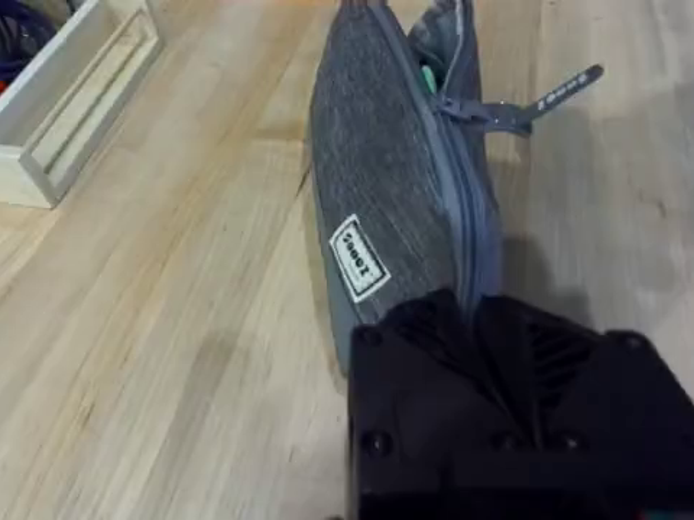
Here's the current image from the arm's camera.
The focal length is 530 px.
So how far away from us is the spot at pixel (294,266) in this picture?
29.0 cm

Estimate, in the real 3D scene, the distance from the spot at pixel (6,231) to the spot at pixel (330,475).
24.2 cm

Is the camera closer to the spot at pixel (243,379) than to the spot at pixel (596,136)?
yes

is the spot at pixel (6,231) nearer to camera compared to the spot at pixel (620,380)
no

What's the range from the camera to the spot at pixel (73,338)?
26.7 cm

distance the spot at pixel (620,380) and the spot at pixel (243,379)
17.6 cm

how far the spot at pixel (294,266) from the spot at pixel (73,338)
11.9 cm

So how far away from us is the spot at pixel (330,475) in this picture?
22.4 cm

